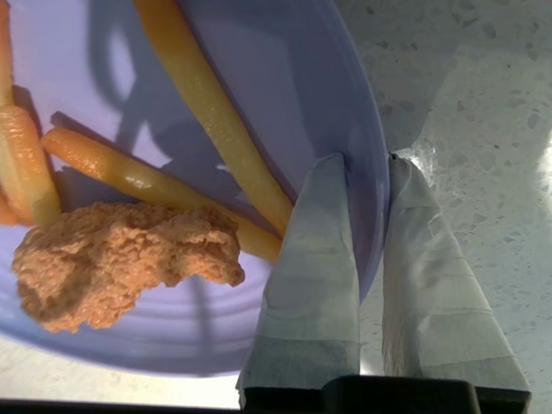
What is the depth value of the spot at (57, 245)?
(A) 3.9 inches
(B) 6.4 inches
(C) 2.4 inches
B

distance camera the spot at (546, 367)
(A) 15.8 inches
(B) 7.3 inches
B

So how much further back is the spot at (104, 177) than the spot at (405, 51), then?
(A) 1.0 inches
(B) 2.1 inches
B

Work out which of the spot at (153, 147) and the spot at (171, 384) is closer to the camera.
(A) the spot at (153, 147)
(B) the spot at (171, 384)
A

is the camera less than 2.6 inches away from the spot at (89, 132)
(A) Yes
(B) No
B

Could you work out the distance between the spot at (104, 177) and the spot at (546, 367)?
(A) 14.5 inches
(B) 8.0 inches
B

